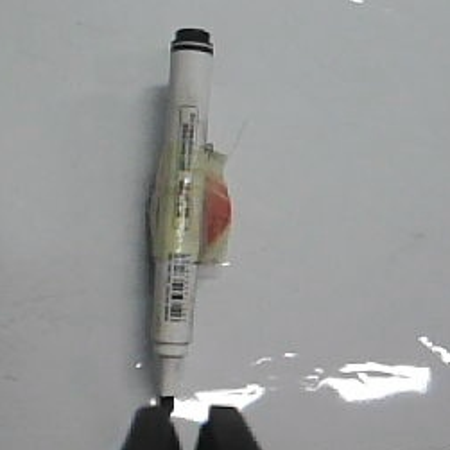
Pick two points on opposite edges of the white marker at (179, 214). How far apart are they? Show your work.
Real size: about 1.8 cm
Edges: (150, 213), (202, 216)
Size in the image = sqrt((202 - 150)^2 + (216 - 213)^2) = 52 px
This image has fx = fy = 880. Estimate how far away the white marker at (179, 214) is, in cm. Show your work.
Depth = focal length * real size / size in the image = 880 * 1.8 / 52 = 30.5 cm
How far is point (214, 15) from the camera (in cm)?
34.4
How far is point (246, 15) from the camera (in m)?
0.345
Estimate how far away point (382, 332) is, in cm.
33.3
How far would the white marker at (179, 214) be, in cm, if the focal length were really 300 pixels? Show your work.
Depth = focal length * real size / size in the image = 300 * 1.8 / 52 = 10.4 cm
